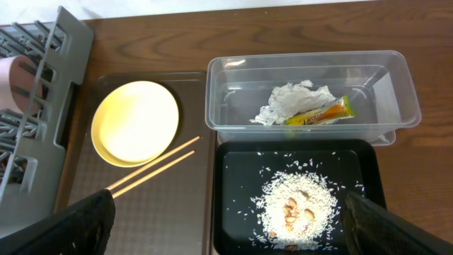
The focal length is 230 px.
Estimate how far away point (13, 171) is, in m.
0.38
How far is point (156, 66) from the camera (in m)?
0.53
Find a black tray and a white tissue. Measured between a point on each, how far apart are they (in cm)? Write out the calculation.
Black tray: at (350, 166), depth: about 40.9 cm
White tissue: at (293, 99), depth: about 43.9 cm
Difference across the image: about 15.4 cm
Depth difference = 43.9 - 40.9 = 3.0 cm
Total distance = sqrt(difference across the image^2 + depth difference^2) = sqrt(15.4^2 + 3.0^2) = 15.7 cm
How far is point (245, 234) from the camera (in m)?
0.39
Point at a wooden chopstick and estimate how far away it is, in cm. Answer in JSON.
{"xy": [150, 176], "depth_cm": 44.2}
